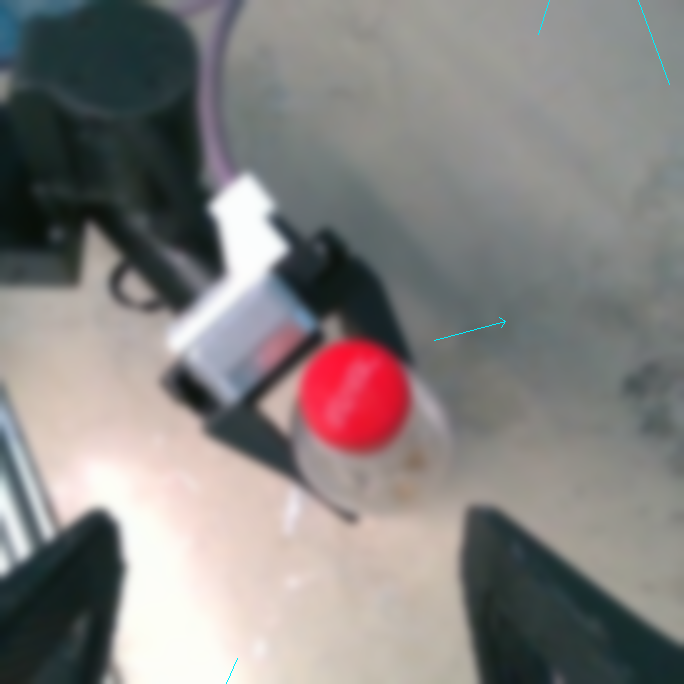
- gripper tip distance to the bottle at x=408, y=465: 124 millimetres
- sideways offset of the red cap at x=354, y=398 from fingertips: right by 16 millimetres
